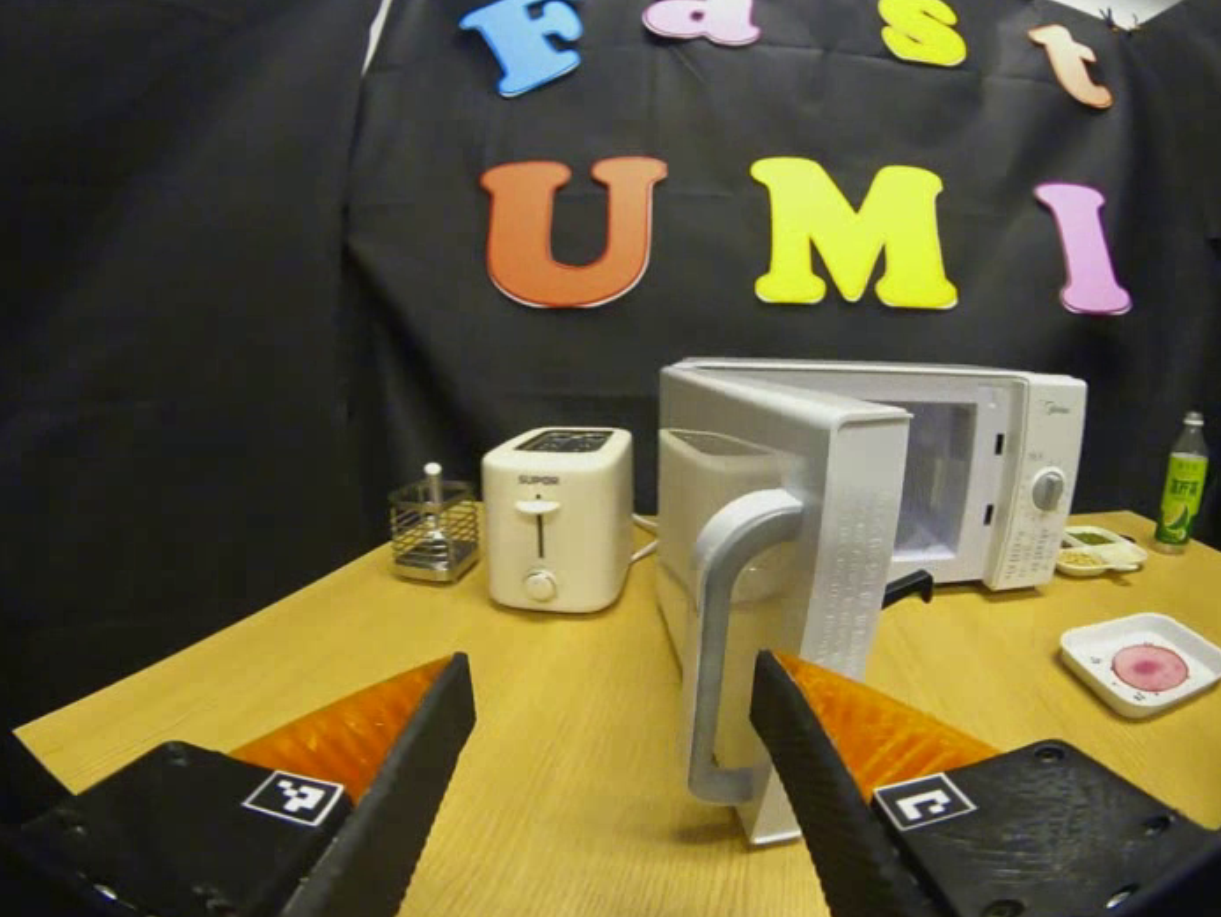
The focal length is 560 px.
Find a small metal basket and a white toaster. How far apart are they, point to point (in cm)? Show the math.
Small metal basket: at (433, 506), depth: about 50.7 cm
White toaster: at (558, 470), depth: about 45.0 cm
Gap in the image plane: about 13.8 cm
Depth gap = 50.7 - 45.0 = 5.7 cm
Total distance = sqrt(gap in the image plane^2 + depth gap^2) = sqrt(13.8^2 + 5.7^2) = 14.9 cm
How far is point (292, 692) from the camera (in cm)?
29.5
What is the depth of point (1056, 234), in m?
0.720
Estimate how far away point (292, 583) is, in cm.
73.3
